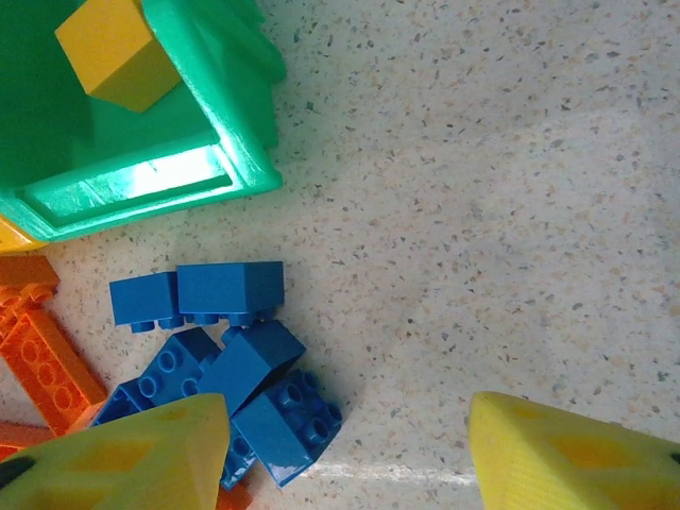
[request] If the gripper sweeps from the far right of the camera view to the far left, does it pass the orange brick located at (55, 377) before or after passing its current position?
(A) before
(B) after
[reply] (B) after
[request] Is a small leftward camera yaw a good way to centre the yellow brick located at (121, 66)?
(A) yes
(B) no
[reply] (A) yes
